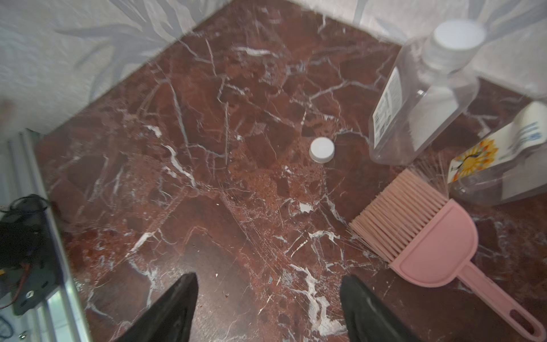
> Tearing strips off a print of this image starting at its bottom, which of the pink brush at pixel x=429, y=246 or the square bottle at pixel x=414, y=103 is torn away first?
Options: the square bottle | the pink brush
the pink brush
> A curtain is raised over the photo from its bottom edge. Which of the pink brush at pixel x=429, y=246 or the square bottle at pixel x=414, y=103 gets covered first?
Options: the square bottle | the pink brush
the pink brush
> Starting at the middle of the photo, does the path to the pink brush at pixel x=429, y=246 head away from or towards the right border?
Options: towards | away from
towards
